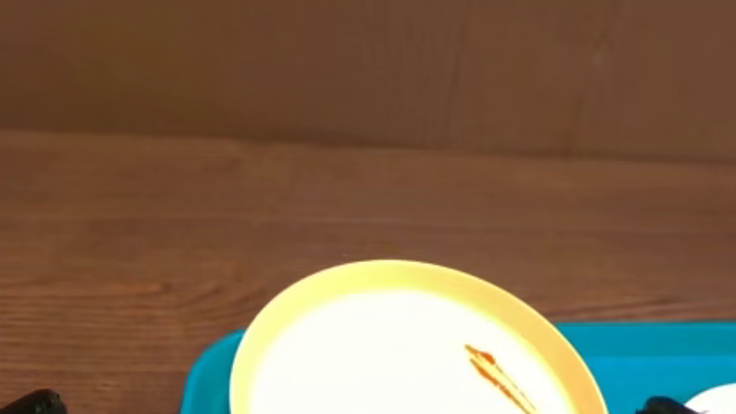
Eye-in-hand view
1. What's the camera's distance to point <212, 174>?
Approximately 535 mm.
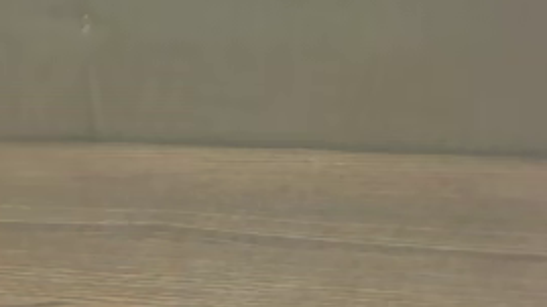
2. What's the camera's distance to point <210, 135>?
Approximately 632 mm.
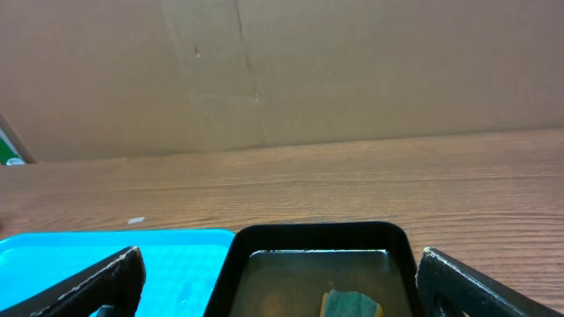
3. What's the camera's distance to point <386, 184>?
Approximately 447 mm.
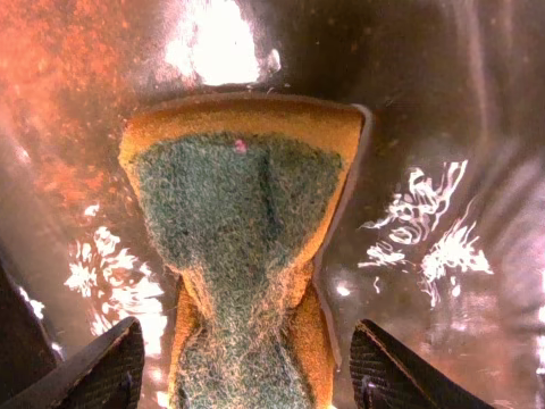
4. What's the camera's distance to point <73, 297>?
Approximately 126 mm.
